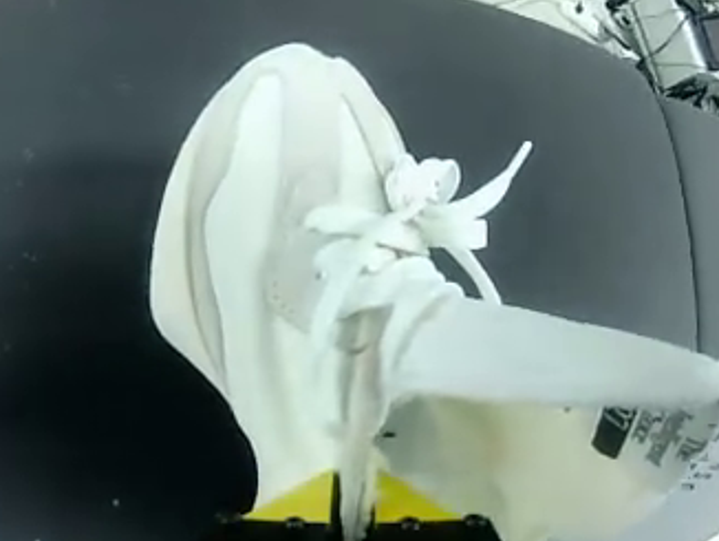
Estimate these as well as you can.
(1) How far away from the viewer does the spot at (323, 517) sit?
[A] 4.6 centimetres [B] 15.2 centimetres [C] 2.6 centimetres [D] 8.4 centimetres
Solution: D
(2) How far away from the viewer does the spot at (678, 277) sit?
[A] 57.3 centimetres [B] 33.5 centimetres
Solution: B
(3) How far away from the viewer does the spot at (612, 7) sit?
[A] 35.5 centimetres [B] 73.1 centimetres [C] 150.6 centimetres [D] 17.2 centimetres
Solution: C
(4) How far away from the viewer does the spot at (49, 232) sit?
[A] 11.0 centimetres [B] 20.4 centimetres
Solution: B
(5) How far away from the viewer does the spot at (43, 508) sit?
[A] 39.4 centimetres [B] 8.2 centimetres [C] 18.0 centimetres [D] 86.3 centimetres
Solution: C
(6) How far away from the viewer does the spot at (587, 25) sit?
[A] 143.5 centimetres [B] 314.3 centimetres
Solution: A
